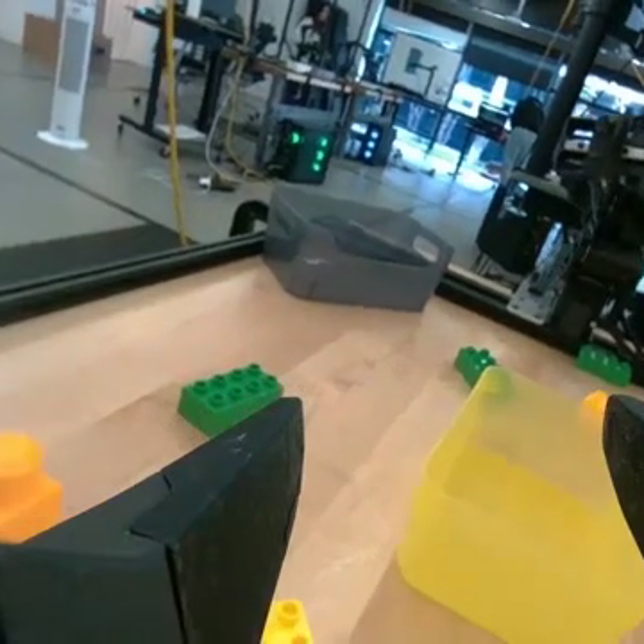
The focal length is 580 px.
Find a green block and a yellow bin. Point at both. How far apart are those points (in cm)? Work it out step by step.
Green block: pixel (222, 399), depth ≈ 35.9 cm
Yellow bin: pixel (521, 555), depth ≈ 26.3 cm
Offset in the image plane ≈ 17.5 cm
Depth offset = 35.9 − 26.3 = 9.6 cm
Distance = √(offset in the image plane² + depth offset²) = √(17.5² + 9.6²) = 20.0 cm
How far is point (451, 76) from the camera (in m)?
4.371
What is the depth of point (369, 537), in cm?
32.4
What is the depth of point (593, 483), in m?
0.421
